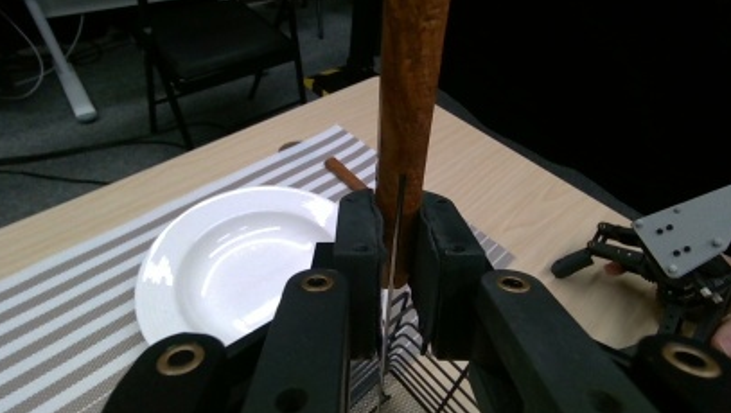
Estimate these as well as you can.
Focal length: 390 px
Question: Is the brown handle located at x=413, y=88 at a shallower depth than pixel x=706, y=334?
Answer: Yes.

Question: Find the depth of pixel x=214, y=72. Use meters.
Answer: 1.071 meters.

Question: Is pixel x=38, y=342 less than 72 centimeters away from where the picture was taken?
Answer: Yes.

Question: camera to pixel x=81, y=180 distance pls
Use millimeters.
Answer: 1266 millimeters.

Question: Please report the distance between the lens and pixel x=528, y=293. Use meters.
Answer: 0.069 meters.

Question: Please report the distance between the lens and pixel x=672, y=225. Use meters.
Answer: 0.306 meters.

